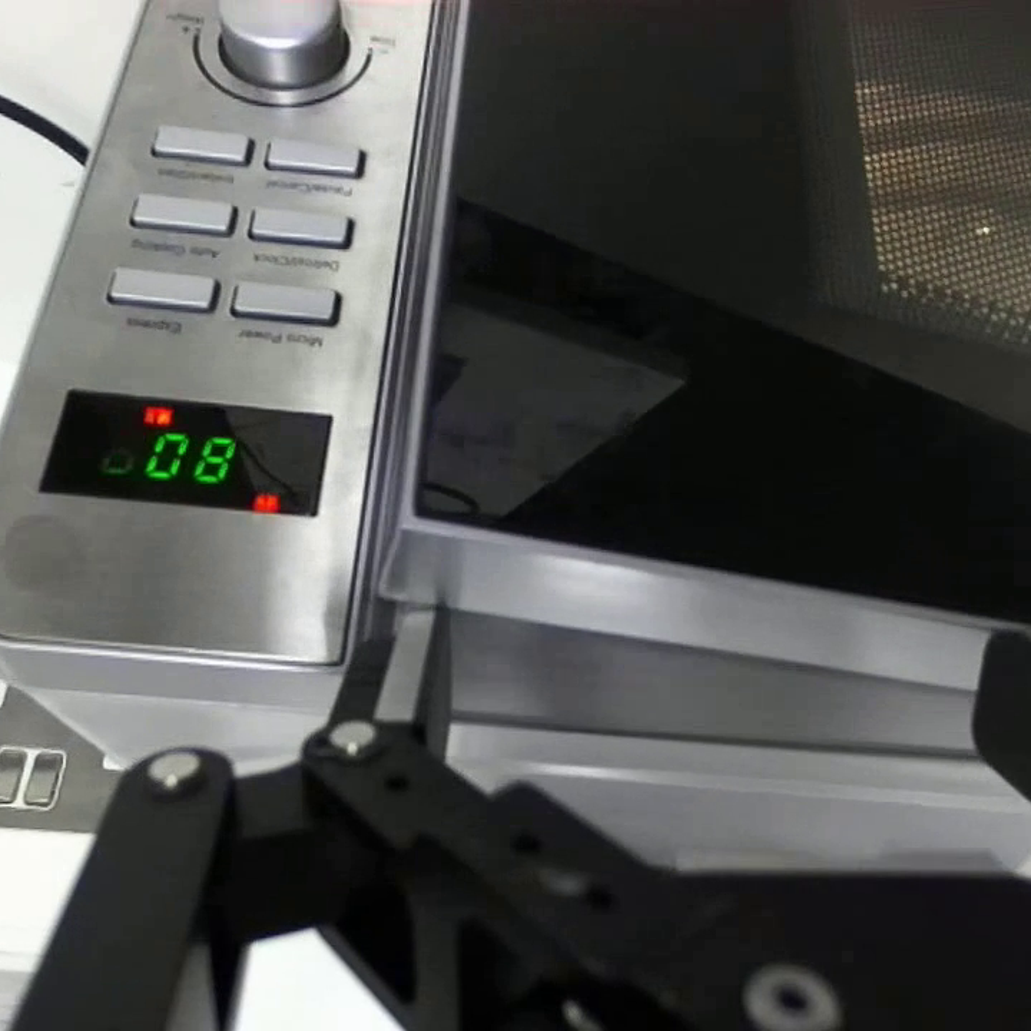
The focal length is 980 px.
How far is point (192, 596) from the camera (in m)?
0.191
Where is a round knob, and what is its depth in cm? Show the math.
Position in the image: (268, 52)
Opposite edges: (221, 44), (348, 44)
Span in the image = 348 − 221 = 127 px
Actual span ≈ 3.2 cm
Distance = focal length × actual span ÷ span in the image = 980 × 3.2 ÷ 127 = 24.7 cm
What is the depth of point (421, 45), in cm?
26.3
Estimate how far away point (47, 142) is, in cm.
40.7
